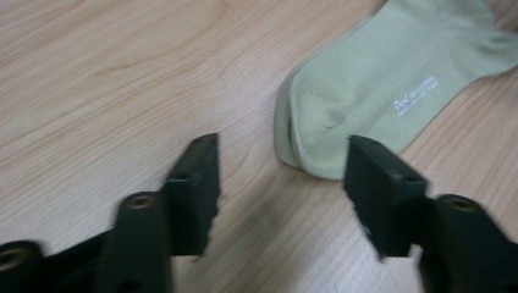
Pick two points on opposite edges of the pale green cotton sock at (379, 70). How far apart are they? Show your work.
Real span ≈ 7.8 cm
Endpoints: (352, 34), (422, 128)
Apparent span = √((422 - 352)² + (128 - 34)²) = 117 px
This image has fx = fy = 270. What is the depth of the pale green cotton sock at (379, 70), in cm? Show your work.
Depth = focal length × real span / apparent span = 270 × 7.8 / 117 = 18.0 cm
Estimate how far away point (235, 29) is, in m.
0.180
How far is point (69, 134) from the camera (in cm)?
14.1
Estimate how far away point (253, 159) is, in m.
0.144
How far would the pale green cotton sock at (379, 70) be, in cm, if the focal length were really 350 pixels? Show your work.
Depth = focal length × real span / apparent span = 350 × 7.8 / 117 = 23.3 cm
